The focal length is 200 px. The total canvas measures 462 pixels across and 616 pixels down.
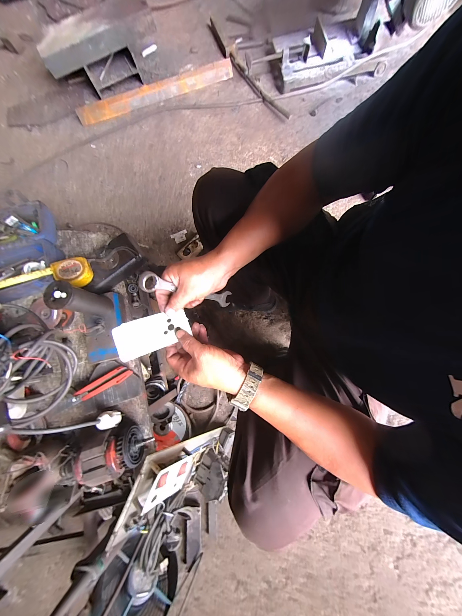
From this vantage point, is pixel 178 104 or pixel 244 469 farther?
pixel 178 104

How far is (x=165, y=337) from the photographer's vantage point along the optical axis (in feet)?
1.102

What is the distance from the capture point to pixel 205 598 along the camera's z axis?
0.638 meters

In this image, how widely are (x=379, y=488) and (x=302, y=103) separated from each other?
4.697 ft

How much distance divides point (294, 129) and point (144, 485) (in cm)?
145.7

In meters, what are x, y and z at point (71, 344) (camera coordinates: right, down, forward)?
(-0.416, 0.094, 0.516)

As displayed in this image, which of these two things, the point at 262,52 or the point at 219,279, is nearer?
the point at 219,279

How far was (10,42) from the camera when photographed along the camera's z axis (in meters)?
1.083

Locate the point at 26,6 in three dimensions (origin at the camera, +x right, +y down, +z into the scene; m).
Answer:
(-1.155, -1.708, 1.124)

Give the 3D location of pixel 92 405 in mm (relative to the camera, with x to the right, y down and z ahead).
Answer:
(-330, 233, 474)

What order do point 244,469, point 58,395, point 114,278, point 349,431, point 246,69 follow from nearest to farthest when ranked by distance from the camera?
point 349,431, point 244,469, point 58,395, point 114,278, point 246,69

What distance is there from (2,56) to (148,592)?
2.438m

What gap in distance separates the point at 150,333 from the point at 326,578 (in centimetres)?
98.3

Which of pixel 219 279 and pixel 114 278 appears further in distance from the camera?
pixel 114 278

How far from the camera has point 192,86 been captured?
3.241ft

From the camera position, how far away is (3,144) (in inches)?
39.38

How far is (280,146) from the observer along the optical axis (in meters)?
0.948

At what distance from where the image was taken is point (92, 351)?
46.8cm

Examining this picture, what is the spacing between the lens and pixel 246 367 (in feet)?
1.055

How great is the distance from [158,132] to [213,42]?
1.997 feet

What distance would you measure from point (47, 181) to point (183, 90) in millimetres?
806

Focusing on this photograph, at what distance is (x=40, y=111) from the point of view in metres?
1.013

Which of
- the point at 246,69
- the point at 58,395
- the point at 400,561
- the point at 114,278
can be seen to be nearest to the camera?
the point at 58,395
